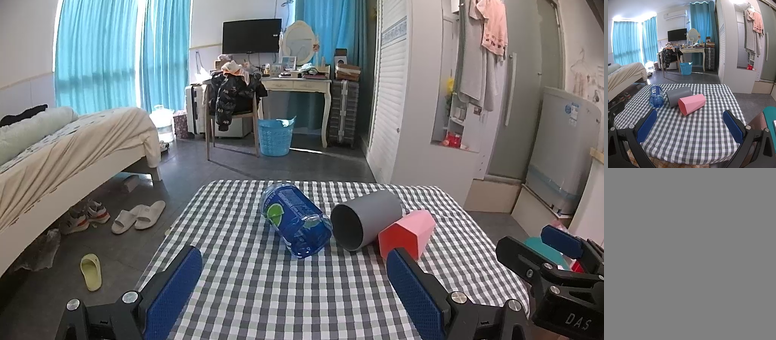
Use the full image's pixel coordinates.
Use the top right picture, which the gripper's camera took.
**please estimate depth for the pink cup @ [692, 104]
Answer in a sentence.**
The camera is separated from the pink cup @ [692, 104] by 0.9 ft.

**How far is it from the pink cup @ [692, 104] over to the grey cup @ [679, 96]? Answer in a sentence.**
The grey cup @ [679, 96] lies at a distance from the pink cup @ [692, 104] of about 0.2 ft.

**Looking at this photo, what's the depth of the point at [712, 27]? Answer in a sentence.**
The camera sees the point at [712, 27] at a depth of 6.8 ft.

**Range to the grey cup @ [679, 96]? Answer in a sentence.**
In camera coordinates, the grey cup @ [679, 96] has a depth of 1.0 ft.

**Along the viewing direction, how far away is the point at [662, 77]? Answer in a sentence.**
The picture puts the point at [662, 77] at a depth of 7.1 ft.

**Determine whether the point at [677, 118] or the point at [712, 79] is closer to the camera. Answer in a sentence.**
For the point at [677, 118] versus the point at [712, 79], closer to the camera is the point at [677, 118].

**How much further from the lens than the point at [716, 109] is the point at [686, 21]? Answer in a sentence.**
Depth-wise, the point at [686, 21] exceeds the point at [716, 109] by 6.1 ft.

